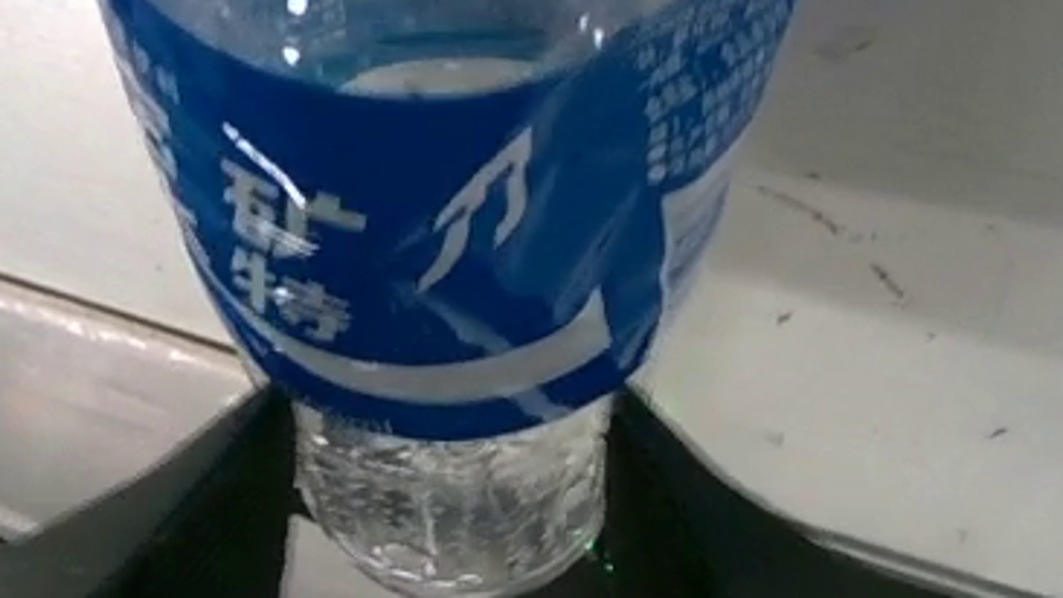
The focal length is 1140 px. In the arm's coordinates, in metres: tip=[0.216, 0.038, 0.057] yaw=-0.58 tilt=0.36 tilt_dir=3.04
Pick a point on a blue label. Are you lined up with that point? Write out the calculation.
Blue label: at (448, 268)
Going straight down, the gripper lands at: (567, 97)
Error right in the picture ~ 0.004 m
Error up in the picture ~ 0.045 m, after correcting for the viewing angle (in raw pixels, the point is below the landing spot)
Picture right, in the arm's axes = (cos(yaw), sin(yaw)) = (cos(-0.58), sin(-0.58)) = (0.836, -0.548)
Picture up, in the arm's axes = (-sin(yaw), cos(yaw)) = (0.548, 0.836)
Move = error right * picture right + error up * picture up = 0.004 * (0.836, -0.548) + 0.045 * (0.548, 0.836) = (0.028, 0.035) m
New position = tip + move = (0.216, 0.038) + (0.028, 0.035) = (0.244, 0.073) m
Distance to move = sqrt(0.028**2 + 0.035**2) = 0.045 m
Lined up (within 0.02 m)? 0.045 >= 0.02, so no
